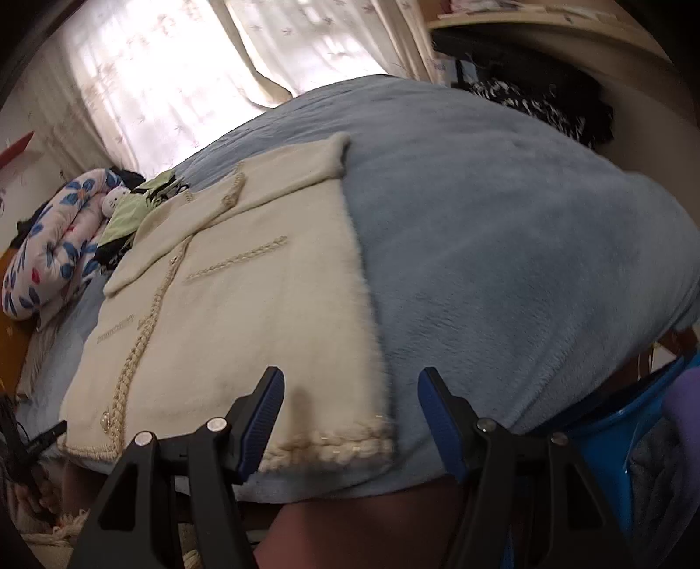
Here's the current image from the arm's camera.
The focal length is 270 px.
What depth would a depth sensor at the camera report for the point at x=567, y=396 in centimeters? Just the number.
9.2
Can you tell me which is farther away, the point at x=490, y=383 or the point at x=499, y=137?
point at x=499, y=137
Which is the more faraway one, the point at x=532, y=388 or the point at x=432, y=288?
point at x=432, y=288
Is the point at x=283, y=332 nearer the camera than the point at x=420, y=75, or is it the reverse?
point at x=283, y=332
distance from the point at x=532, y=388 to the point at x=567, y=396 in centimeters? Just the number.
2.1
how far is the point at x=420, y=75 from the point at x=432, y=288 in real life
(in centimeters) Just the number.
141.3
